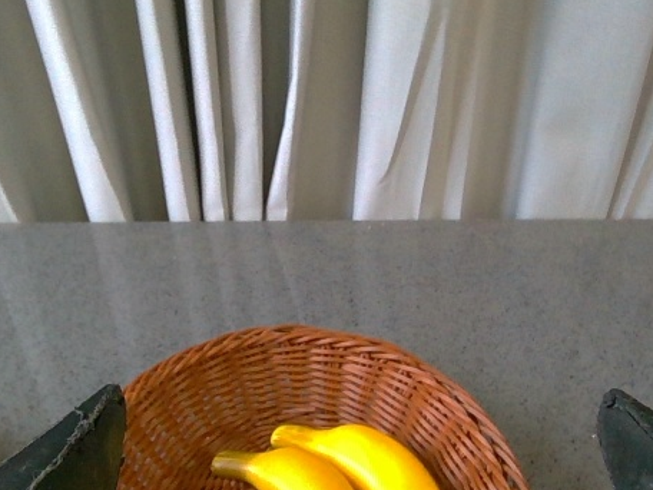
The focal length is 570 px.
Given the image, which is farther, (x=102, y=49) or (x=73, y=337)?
(x=102, y=49)

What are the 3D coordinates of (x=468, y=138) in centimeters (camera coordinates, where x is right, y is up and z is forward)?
(14.3, 10.7, 58.2)

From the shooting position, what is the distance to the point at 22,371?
1.402 ft

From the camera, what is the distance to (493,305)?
1.630 ft

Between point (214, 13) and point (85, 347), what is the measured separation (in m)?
0.316

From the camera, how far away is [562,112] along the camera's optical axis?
56.5 centimetres

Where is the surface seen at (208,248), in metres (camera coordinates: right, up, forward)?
(-0.121, -0.004, 0.582)

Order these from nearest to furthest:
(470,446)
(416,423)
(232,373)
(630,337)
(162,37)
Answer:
(470,446) → (416,423) → (232,373) → (630,337) → (162,37)

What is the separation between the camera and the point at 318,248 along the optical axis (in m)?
0.582

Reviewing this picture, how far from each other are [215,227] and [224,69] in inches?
6.50

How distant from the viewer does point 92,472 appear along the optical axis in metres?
0.083

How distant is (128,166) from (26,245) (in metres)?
0.135

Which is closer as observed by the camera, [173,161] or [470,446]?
[470,446]

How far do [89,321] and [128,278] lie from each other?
0.219ft

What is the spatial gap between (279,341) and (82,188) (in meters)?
0.378

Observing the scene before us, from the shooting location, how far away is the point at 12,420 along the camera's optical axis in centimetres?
38.5

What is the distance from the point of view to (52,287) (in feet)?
1.724

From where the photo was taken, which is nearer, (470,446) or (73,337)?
(470,446)

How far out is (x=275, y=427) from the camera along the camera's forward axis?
1.183 ft

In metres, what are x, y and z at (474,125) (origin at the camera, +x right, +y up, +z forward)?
(0.147, 0.118, 0.576)

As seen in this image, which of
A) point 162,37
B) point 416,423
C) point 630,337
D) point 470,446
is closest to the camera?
point 470,446

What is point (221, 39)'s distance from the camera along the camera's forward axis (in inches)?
21.11

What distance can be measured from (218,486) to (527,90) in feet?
1.519
